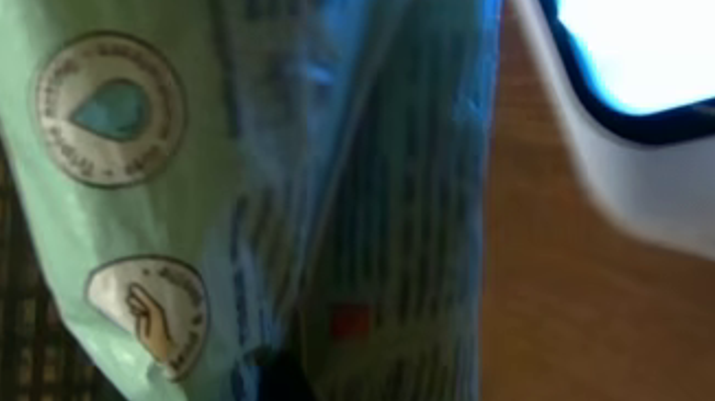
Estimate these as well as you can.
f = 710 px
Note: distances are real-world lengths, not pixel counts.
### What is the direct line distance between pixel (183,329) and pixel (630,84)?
Approximately 94 millimetres

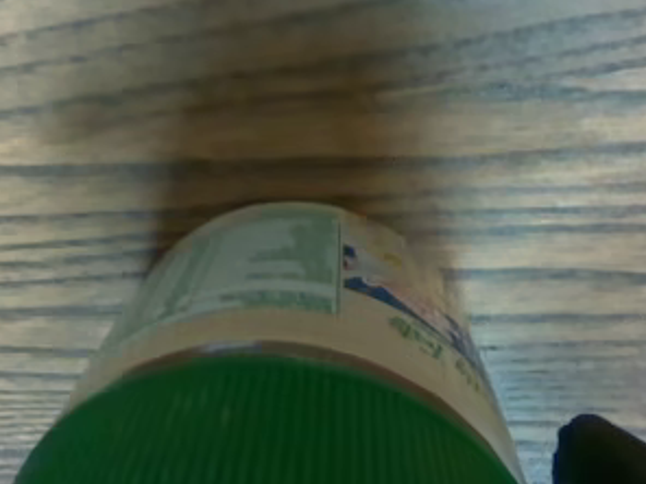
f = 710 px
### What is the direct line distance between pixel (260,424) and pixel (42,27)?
Approximately 93 millimetres

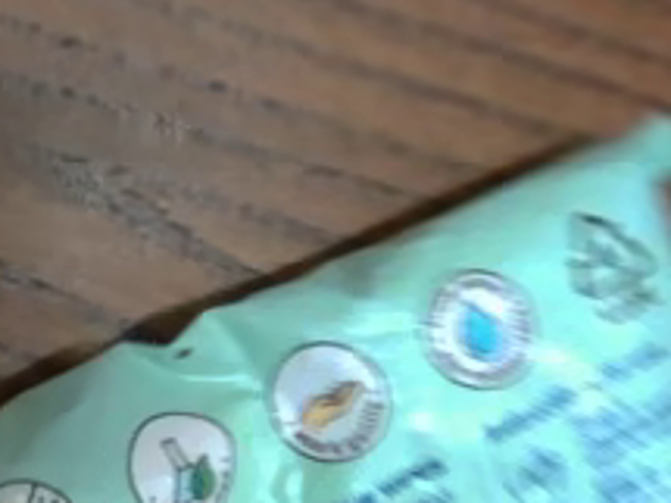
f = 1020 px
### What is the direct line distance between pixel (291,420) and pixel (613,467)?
Approximately 41 millimetres

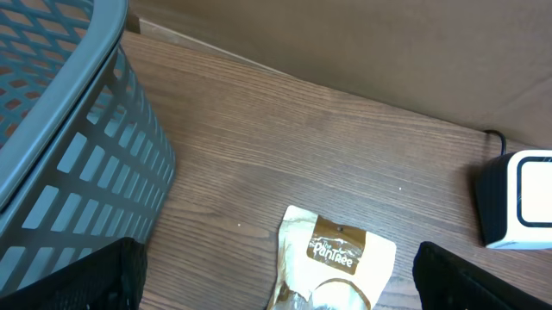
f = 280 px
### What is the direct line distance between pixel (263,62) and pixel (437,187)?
Approximately 360 millimetres

